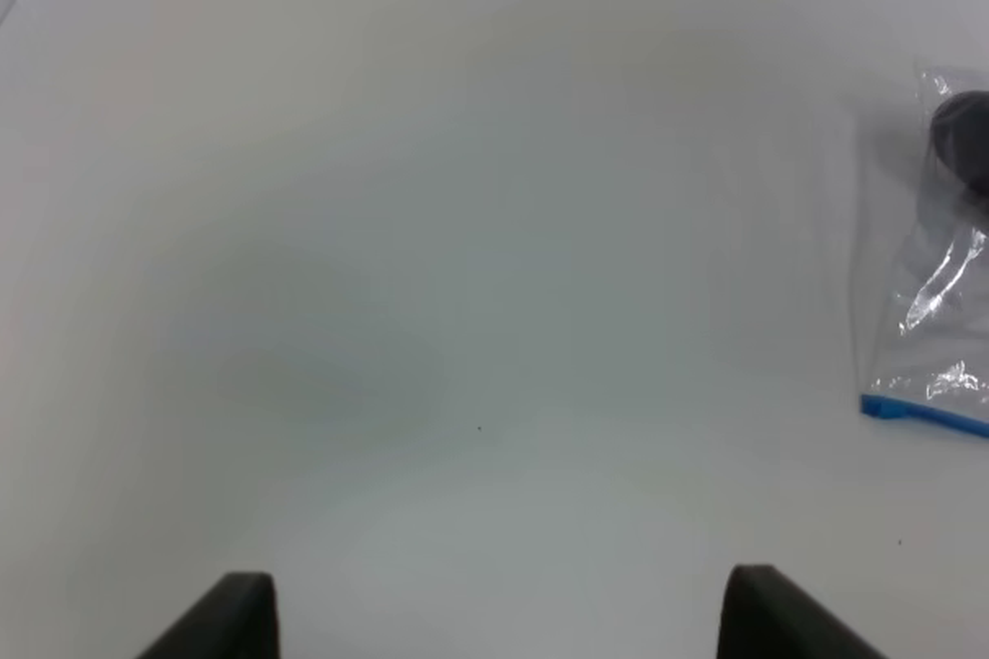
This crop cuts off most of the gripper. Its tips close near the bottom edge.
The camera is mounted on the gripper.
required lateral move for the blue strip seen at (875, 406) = right
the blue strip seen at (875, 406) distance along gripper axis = 297 mm
